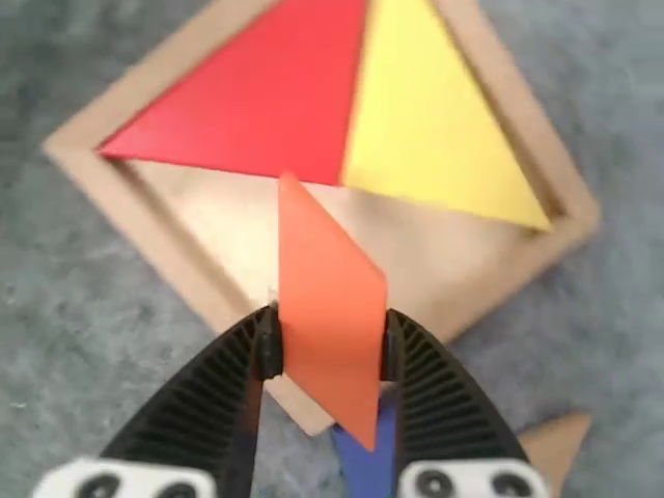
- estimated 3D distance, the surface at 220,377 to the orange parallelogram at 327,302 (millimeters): 31
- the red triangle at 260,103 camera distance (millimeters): 136
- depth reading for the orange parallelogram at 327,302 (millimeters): 114
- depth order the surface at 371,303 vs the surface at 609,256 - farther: surface at 609,256
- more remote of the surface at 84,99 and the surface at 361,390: surface at 84,99
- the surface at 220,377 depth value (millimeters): 97
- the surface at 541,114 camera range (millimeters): 147
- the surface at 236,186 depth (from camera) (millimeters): 149
